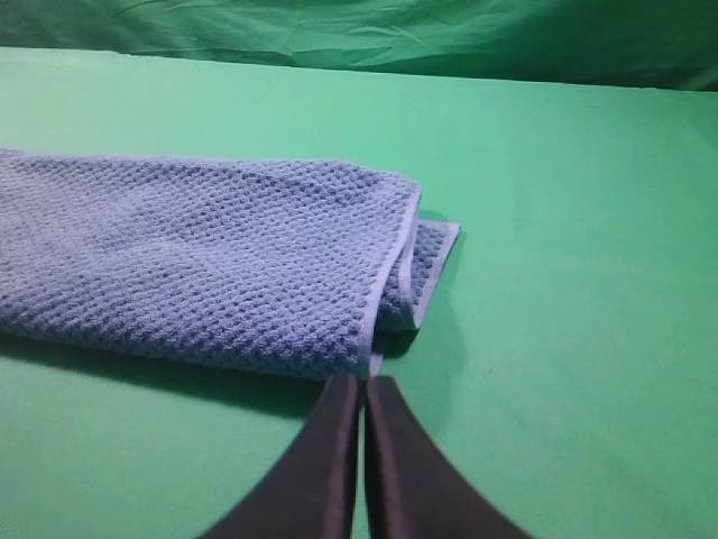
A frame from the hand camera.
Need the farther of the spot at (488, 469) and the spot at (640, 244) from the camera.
The spot at (640, 244)

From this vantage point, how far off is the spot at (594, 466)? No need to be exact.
30 centimetres

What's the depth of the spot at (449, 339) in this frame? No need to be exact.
36 centimetres

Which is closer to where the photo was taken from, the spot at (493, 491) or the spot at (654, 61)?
The spot at (493, 491)

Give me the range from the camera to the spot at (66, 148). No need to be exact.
58 centimetres

